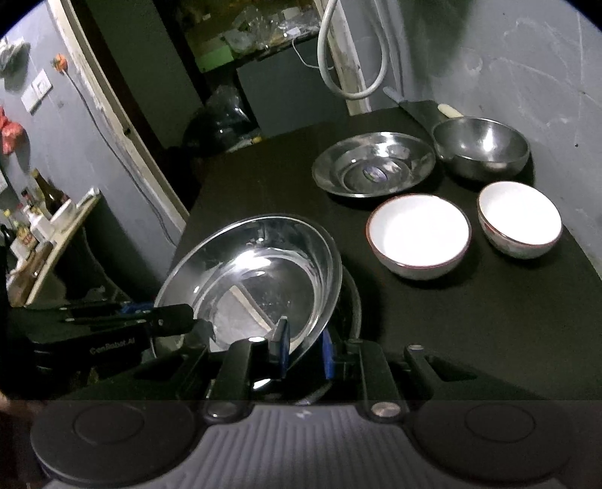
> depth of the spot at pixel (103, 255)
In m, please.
1.013 m
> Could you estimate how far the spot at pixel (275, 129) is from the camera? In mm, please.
1114 mm
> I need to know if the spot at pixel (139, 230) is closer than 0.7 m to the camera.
no
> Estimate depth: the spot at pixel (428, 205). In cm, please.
23.4 cm
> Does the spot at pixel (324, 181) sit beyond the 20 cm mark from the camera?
yes
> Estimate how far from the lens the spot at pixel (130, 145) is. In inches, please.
29.2 in
